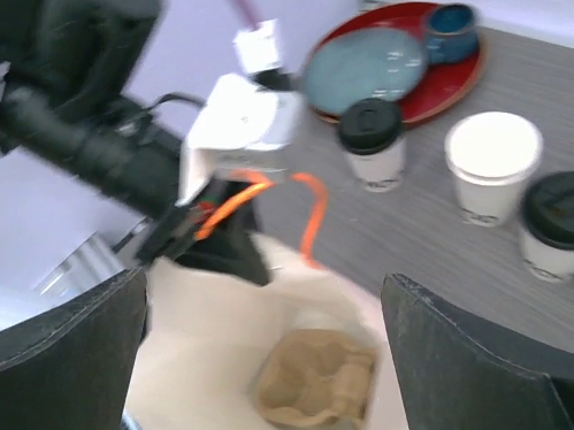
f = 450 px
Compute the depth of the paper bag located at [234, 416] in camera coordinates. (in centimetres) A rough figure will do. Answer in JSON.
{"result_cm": 40}

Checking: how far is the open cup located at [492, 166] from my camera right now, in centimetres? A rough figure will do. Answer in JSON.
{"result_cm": 48}

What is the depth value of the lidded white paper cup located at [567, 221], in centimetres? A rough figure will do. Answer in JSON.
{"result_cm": 43}

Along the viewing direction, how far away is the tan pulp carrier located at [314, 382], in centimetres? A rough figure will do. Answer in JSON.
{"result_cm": 45}

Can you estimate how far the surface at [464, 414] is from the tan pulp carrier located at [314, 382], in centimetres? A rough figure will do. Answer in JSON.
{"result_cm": 38}

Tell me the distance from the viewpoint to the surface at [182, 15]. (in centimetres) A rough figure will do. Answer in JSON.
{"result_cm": 72}

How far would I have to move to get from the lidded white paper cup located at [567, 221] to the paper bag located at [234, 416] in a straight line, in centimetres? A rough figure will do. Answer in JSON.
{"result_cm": 36}

